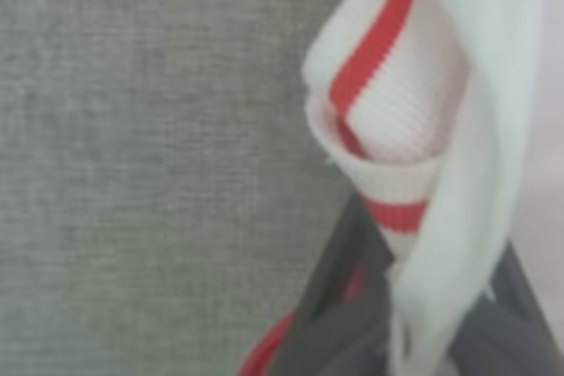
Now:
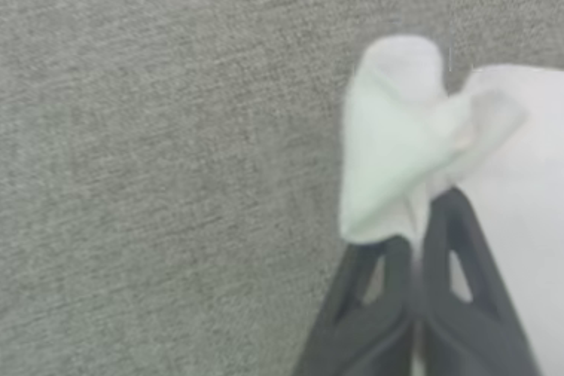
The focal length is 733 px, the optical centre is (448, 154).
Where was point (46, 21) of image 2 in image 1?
out of view
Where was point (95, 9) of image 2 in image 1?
out of view
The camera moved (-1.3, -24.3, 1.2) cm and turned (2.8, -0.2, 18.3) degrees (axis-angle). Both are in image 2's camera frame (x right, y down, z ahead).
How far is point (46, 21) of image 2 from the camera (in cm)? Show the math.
Match in image 1: out of view, so can't triangulate
Depth ≈ 17.2 cm
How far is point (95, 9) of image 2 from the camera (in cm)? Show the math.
Match in image 1: out of view, so can't triangulate
Depth ≈ 17.5 cm
